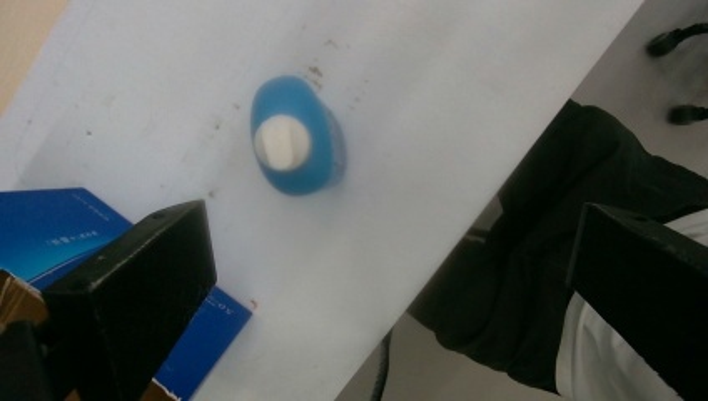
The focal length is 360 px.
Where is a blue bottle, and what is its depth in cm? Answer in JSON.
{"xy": [296, 134], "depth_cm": 21.2}
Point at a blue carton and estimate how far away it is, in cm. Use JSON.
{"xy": [60, 223], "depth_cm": 34.1}
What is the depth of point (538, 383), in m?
0.51
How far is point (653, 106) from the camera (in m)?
0.99
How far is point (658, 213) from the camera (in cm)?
44.4
